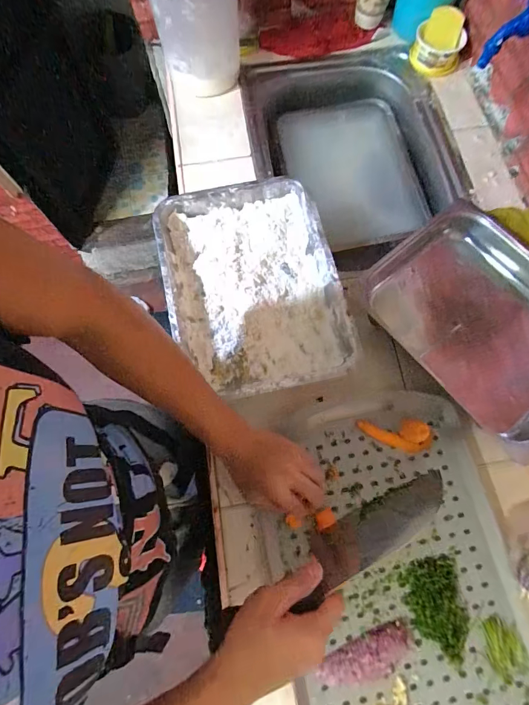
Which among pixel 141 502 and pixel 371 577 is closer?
pixel 141 502

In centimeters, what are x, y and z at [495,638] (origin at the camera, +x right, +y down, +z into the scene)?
(27.9, 34.5, 43.9)

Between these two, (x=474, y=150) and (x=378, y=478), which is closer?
(x=378, y=478)

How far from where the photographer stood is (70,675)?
0.23 metres

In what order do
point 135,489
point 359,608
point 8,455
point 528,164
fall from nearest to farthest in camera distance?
point 8,455
point 135,489
point 359,608
point 528,164

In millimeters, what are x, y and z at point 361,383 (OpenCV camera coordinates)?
(145, 47, 540)

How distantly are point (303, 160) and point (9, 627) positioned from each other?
0.90 meters

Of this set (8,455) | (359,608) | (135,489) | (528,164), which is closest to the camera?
(8,455)

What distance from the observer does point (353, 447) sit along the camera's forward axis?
52.3cm

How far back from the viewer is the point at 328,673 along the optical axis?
436mm

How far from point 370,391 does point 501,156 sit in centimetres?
54.8

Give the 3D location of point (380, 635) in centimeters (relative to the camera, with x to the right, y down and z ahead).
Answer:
(14.1, 34.5, 44.3)

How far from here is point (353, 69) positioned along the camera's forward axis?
31.92 inches

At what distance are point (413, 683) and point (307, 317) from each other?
0.49 m

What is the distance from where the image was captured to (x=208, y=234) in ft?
2.03

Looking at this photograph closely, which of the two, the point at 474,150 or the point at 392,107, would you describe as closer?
the point at 474,150

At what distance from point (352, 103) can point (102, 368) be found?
83.3 cm

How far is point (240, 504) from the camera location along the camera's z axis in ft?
1.67

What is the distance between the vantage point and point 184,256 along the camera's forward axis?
597 mm

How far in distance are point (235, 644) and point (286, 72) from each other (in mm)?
990

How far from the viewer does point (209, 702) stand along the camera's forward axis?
0.30 meters

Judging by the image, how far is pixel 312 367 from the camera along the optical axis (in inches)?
22.06

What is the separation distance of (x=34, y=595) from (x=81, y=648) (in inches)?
2.09
